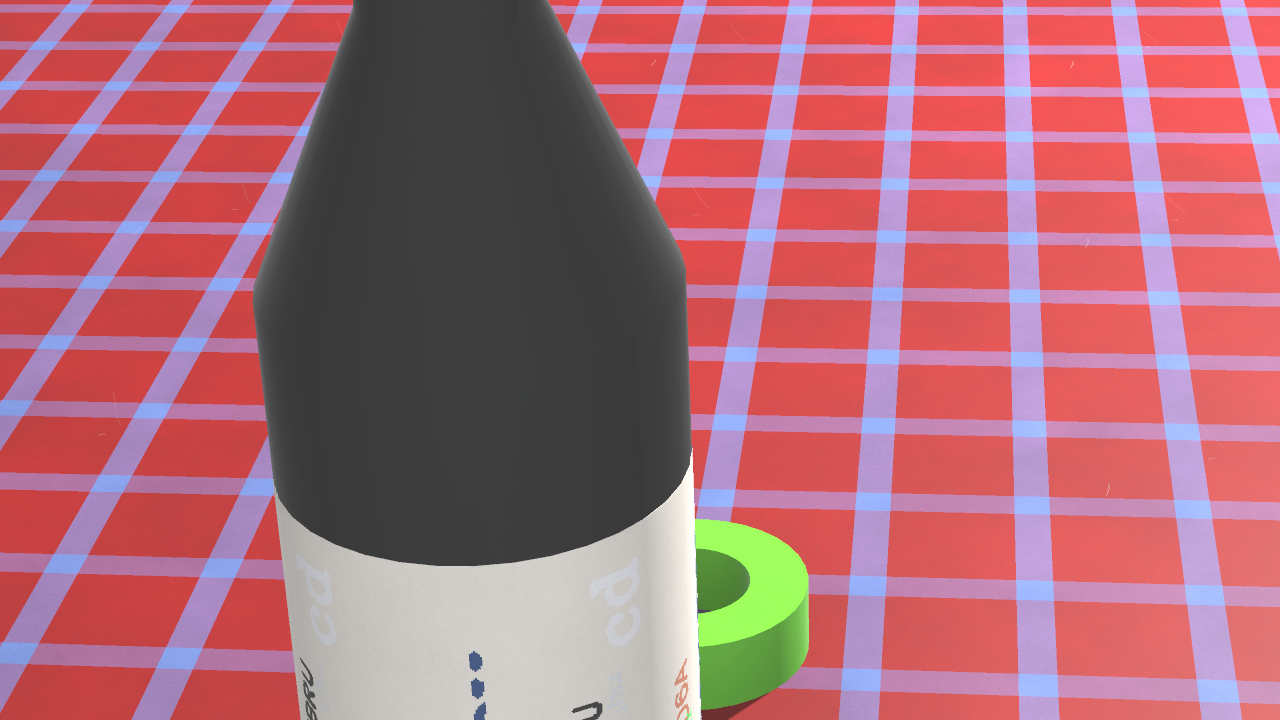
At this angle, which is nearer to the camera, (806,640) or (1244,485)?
(806,640)

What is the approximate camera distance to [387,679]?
1.537ft

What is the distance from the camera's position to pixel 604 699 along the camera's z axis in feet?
1.554

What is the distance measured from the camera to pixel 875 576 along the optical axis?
726 millimetres

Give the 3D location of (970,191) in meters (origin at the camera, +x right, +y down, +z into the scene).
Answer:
(0.117, -0.060, 0.950)

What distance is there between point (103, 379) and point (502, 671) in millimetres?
413

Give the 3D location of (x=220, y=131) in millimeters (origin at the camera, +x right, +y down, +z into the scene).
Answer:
(-161, -88, 1026)

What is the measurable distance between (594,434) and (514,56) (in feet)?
0.212

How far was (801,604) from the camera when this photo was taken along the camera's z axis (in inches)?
26.84

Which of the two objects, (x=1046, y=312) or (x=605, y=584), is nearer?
(x=605, y=584)

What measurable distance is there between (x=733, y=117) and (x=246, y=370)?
253mm

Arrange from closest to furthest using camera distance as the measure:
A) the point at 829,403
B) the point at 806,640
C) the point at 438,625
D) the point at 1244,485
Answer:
the point at 438,625 → the point at 806,640 → the point at 1244,485 → the point at 829,403

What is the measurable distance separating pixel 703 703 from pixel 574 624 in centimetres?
21.5

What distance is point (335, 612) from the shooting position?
0.469 meters

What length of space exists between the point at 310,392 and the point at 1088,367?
1.397 ft

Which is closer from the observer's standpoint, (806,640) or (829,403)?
(806,640)

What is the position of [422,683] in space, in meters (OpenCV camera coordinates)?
(-0.038, 0.056, 0.466)

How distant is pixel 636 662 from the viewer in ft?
1.561

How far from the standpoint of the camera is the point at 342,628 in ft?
1.540

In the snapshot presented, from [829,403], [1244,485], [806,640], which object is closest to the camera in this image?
[806,640]

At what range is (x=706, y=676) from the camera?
0.669 metres

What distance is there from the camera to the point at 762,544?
70.7cm
